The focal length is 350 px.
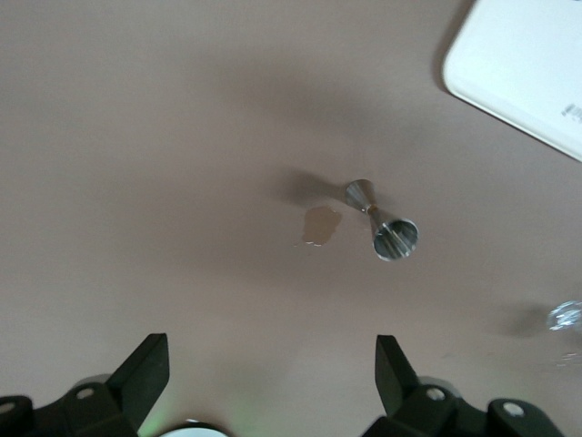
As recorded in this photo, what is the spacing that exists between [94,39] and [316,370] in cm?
55.6

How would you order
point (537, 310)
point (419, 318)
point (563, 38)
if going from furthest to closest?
point (537, 310) > point (419, 318) > point (563, 38)

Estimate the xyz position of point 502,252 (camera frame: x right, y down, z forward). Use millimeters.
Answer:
(325, 47, 545)

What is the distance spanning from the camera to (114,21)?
1.069 ft

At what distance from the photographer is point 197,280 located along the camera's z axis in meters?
0.477

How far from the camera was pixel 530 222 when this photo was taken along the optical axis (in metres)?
0.526

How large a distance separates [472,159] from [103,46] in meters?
0.442

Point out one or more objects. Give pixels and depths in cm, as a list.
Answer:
- jigger (395, 238): 36.3 cm

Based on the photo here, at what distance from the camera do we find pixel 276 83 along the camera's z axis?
0.375 metres

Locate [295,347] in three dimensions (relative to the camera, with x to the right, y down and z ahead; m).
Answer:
(0.002, 0.201, 0.568)

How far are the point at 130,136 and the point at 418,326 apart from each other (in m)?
0.517

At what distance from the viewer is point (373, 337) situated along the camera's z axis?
0.587 meters

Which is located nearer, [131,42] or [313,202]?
[131,42]

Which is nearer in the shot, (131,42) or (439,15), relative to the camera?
(131,42)

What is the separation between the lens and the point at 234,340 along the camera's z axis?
1.767 feet

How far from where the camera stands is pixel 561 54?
41.0 centimetres

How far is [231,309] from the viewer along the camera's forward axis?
0.509 meters

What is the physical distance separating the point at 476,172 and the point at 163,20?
0.411 metres
